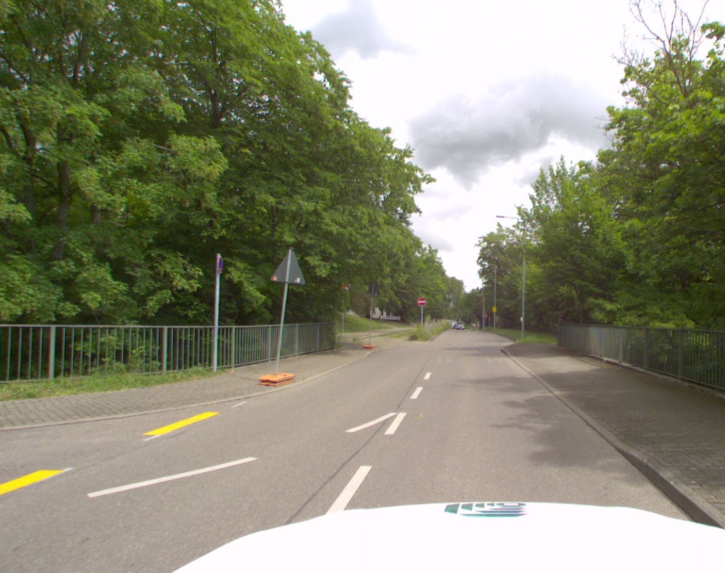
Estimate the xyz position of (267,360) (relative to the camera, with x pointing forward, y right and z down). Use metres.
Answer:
(15.99, -2.68, 2.23)

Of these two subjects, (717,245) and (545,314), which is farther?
(545,314)

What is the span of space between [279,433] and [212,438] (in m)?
0.77

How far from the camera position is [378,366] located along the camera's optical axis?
51.8ft

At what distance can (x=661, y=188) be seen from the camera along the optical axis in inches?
294

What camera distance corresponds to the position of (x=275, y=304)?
63.7 ft

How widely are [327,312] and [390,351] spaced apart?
3.38 meters

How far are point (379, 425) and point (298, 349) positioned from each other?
11283 millimetres

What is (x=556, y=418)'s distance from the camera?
273 inches

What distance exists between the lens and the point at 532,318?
4242 cm

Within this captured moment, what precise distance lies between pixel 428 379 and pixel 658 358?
5593 millimetres

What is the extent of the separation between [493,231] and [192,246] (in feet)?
176

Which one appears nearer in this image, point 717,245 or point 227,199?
point 717,245

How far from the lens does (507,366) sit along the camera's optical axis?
1484 cm

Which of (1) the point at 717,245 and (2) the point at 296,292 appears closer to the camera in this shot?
(1) the point at 717,245

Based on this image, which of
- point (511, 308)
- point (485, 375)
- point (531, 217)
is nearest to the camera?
point (485, 375)

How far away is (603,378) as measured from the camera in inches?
420

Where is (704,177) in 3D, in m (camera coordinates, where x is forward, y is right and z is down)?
(6.69, 5.11, -1.66)

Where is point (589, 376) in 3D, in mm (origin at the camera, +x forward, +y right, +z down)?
(11200, 5487, 2158)

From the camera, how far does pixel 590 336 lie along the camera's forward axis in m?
16.7

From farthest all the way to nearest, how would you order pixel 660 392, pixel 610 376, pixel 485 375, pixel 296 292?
1. pixel 296 292
2. pixel 485 375
3. pixel 610 376
4. pixel 660 392

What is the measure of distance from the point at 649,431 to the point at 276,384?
7881 millimetres

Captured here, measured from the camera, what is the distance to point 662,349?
10.4 metres
